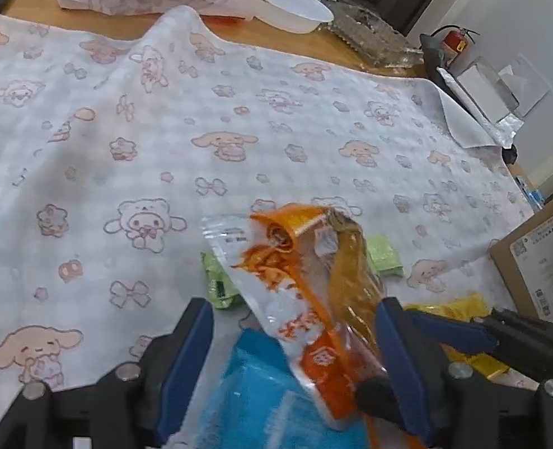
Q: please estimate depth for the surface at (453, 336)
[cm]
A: 16.8 centimeters
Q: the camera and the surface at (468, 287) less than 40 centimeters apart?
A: yes
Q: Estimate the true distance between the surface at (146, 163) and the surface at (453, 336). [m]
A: 0.214 meters
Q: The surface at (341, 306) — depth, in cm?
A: 15.4 centimeters
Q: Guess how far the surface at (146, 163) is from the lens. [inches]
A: 8.2 inches
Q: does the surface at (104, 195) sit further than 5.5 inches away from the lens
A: yes
